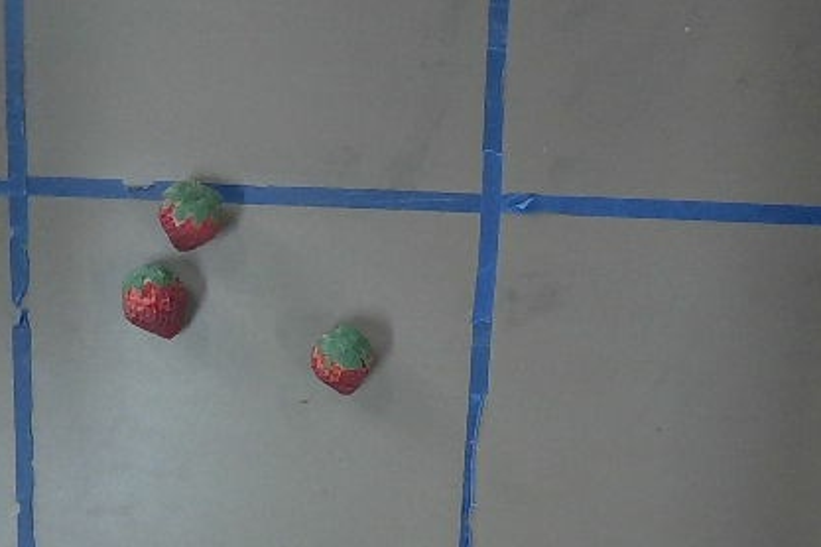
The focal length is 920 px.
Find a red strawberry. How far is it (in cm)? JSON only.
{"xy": [154, 296], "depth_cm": 45.4}
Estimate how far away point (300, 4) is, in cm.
45.7
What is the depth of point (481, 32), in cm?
45.9
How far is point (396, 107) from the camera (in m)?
0.466
